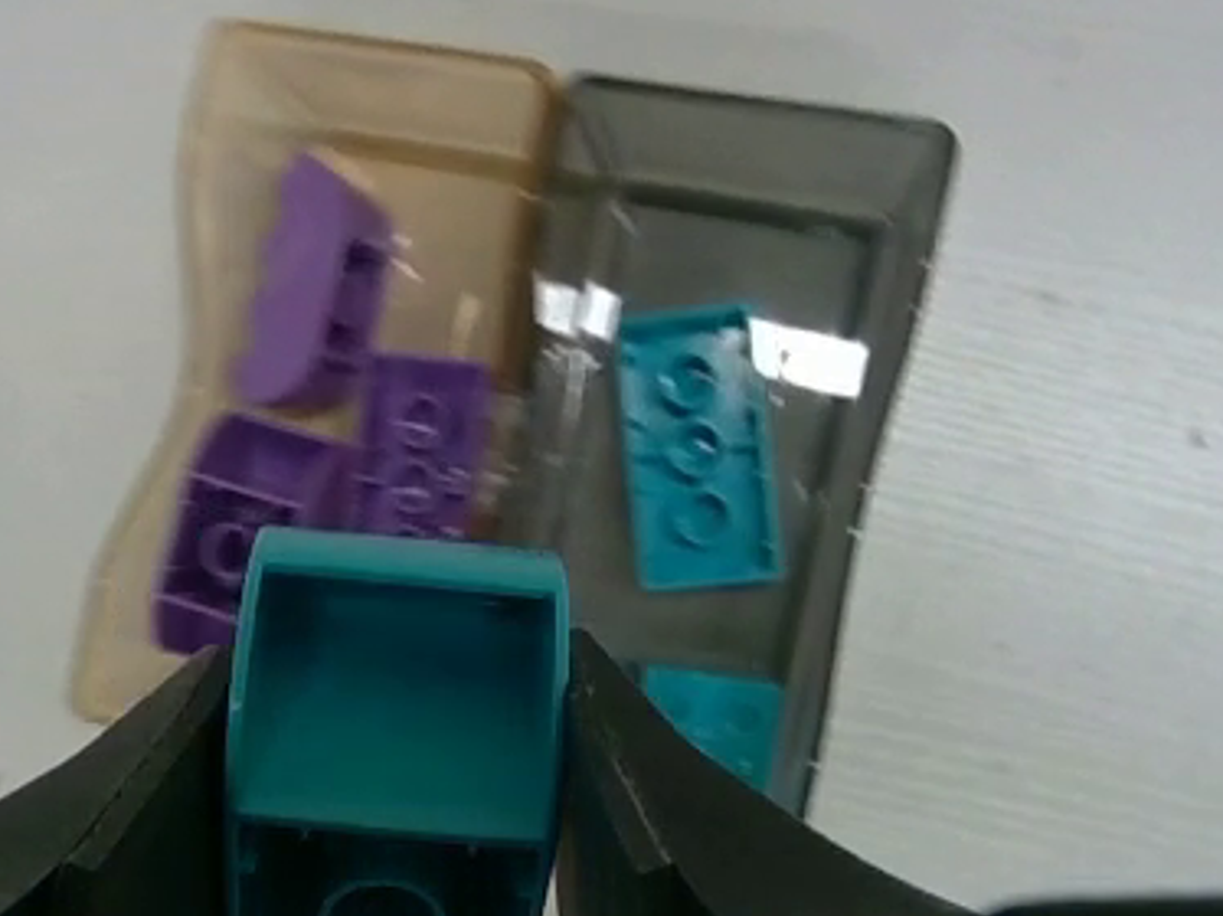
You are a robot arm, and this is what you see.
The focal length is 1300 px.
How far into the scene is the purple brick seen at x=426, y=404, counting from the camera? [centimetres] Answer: 31.3 centimetres
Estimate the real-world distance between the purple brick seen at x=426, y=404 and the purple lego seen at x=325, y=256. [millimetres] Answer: 43 millimetres
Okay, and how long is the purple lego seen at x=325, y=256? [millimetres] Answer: 55 millimetres
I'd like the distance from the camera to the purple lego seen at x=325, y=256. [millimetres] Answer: 310 millimetres
